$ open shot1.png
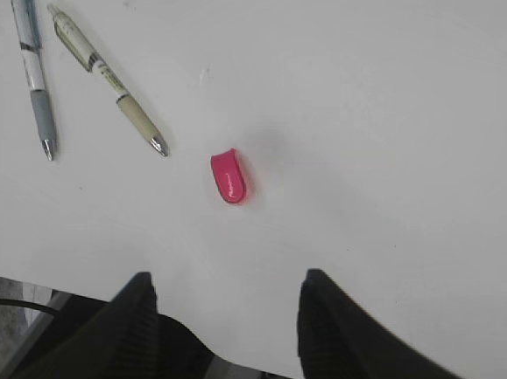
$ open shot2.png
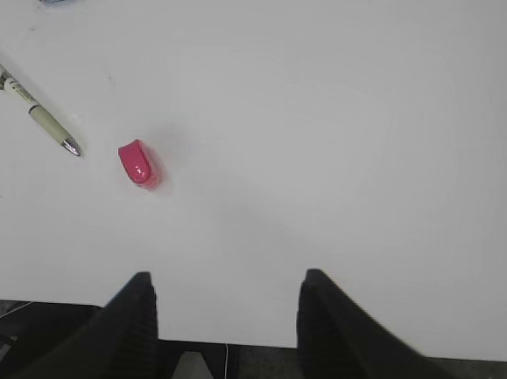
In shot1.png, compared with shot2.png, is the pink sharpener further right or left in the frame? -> right
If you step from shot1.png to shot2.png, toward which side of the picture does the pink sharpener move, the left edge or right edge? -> left edge
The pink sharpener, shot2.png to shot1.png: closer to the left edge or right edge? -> right edge
